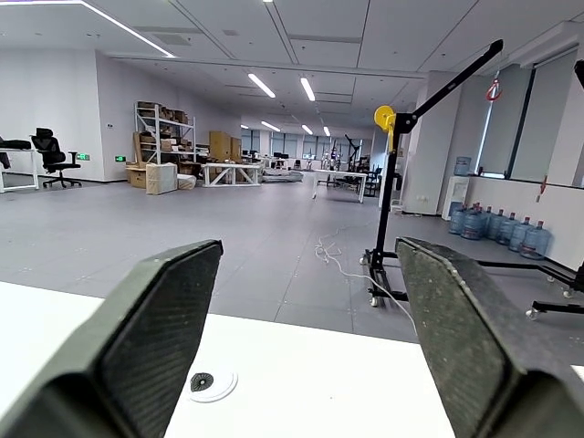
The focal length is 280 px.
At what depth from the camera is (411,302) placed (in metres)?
0.089

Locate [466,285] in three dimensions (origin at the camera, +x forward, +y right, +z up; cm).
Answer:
(6.4, 3.8, -1.2)

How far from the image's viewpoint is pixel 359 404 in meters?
0.328

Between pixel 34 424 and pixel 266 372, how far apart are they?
35.3cm

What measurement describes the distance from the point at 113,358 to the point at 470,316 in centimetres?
7.5

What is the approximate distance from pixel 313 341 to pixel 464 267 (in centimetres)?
39.6

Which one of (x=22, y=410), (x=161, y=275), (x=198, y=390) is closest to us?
(x=22, y=410)

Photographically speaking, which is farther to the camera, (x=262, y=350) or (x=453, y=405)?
(x=262, y=350)

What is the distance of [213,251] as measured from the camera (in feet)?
0.312

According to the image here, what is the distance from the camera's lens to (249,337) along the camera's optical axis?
0.426 m

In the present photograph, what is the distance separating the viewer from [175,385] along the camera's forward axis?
0.236ft

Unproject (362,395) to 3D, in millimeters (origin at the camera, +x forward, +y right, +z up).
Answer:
(340, 75, -201)

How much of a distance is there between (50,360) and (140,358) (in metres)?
0.015

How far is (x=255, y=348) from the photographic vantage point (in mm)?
405

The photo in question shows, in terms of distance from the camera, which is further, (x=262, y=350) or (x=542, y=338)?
(x=262, y=350)

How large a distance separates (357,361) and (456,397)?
36.2 cm

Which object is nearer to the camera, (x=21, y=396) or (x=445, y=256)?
(x=21, y=396)

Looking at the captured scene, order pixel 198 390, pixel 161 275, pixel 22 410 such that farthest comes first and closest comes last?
pixel 198 390 → pixel 161 275 → pixel 22 410

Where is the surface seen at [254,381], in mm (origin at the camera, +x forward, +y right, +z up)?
(346, -59, -187)

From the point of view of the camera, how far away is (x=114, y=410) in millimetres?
55

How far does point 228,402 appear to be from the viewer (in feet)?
1.034

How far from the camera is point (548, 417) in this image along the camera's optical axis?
5.0 cm

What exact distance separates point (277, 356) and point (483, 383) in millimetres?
369
